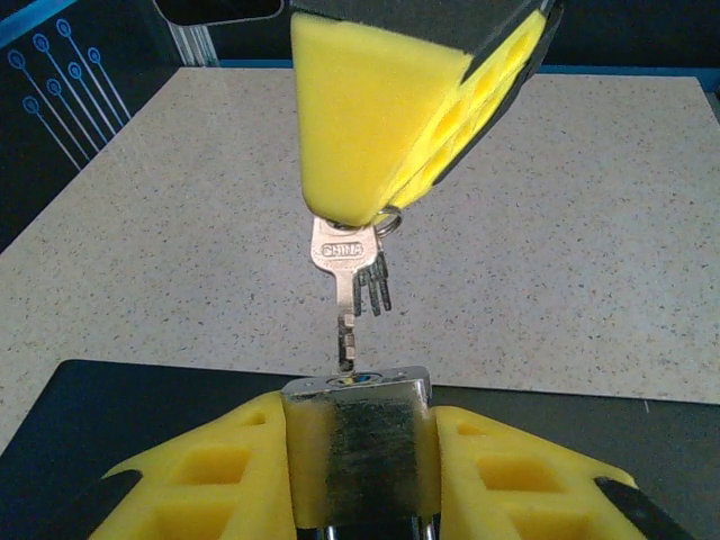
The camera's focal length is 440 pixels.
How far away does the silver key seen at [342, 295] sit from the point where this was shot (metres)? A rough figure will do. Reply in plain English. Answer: The distance from the camera to the silver key seen at [342, 295] is 0.09 m.
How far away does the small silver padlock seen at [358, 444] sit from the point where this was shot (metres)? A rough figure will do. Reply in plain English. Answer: The distance from the camera to the small silver padlock seen at [358, 444] is 0.08 m.
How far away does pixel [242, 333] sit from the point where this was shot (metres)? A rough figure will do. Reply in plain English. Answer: The distance from the camera to pixel [242, 333] is 0.35 m.
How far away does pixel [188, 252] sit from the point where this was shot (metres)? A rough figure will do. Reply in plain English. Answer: The distance from the camera to pixel [188, 252] is 0.42 m.
